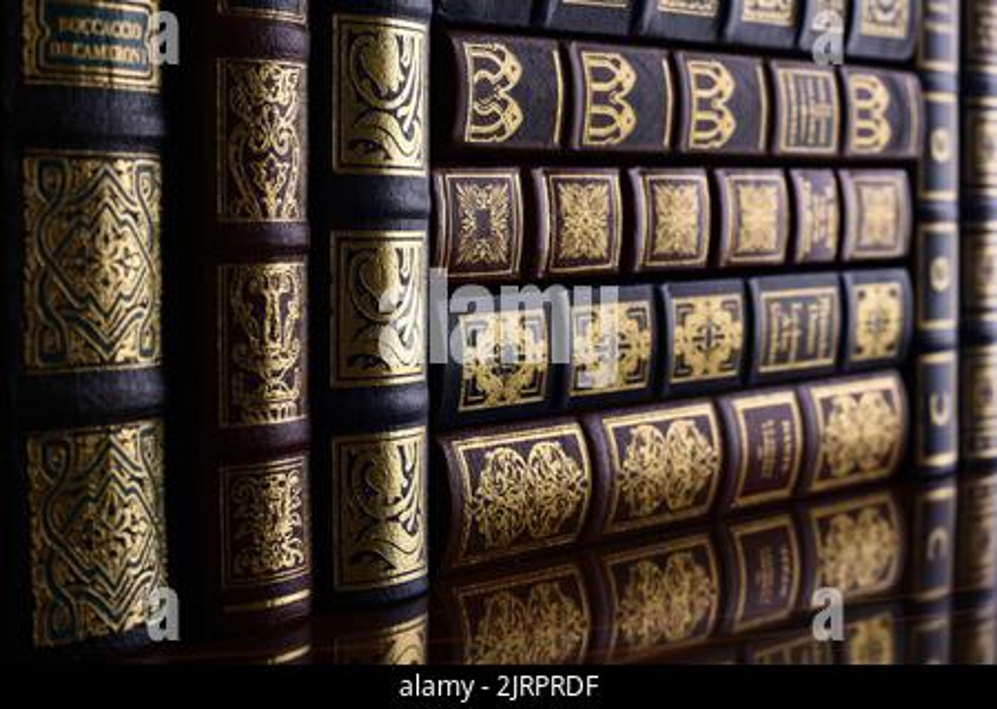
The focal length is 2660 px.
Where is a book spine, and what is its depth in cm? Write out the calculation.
Position in the image: (667, 103)
Edge pixels: (446, 85), (920, 116)
Span in pixels = sqrt((920 - 446)**2 + (116 - 85)**2) = 475 px
Actual span ~ 17.0 cm
Depth = focal length * actual span / span in pixels = 2660 * 17.0 / 475 = 95.2 cm
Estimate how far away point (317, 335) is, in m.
0.863
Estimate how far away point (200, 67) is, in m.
0.822
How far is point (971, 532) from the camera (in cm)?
100.8
